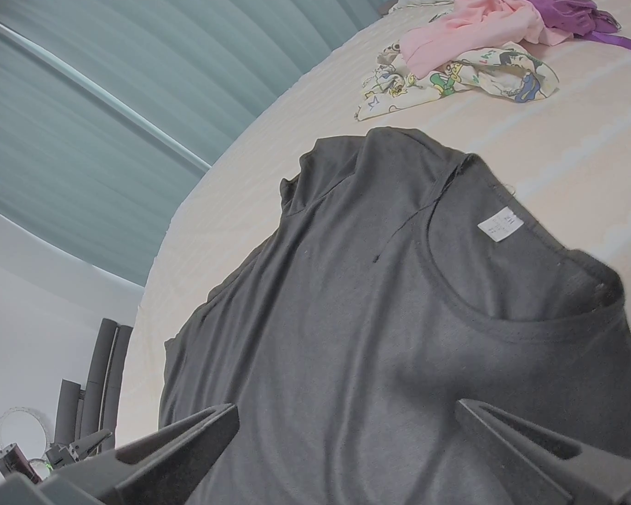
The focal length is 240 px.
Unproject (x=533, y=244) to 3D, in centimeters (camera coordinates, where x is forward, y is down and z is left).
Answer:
(12.7, -1.1, -15.0)

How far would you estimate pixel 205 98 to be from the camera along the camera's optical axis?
1.274m

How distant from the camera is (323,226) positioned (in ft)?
0.915

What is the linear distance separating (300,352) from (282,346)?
0.093 ft

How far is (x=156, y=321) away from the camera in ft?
2.087

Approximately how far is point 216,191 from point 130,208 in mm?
1411

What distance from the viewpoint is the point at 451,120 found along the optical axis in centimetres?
23.9

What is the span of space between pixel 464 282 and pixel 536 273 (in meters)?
0.050

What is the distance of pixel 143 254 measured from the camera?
199.5 cm

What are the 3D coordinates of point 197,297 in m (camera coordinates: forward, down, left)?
(0.464, 0.086, 0.244)

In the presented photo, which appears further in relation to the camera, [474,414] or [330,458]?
[330,458]

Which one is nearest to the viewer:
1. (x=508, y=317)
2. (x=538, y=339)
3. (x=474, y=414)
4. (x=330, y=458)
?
(x=474, y=414)

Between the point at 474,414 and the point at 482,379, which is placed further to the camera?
the point at 482,379

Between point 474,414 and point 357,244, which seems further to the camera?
point 357,244

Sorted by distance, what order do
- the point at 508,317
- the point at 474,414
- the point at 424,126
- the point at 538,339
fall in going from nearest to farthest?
the point at 474,414, the point at 538,339, the point at 508,317, the point at 424,126

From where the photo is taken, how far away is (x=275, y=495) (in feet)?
0.483

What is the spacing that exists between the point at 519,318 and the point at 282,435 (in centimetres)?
21.6

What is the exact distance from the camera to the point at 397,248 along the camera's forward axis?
7.92 inches

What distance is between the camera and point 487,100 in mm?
217

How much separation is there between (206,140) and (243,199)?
4.012 feet

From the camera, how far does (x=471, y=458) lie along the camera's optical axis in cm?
8.6

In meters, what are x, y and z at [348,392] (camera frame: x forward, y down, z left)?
(0.162, 0.107, -0.024)

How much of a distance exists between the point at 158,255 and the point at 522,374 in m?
1.407
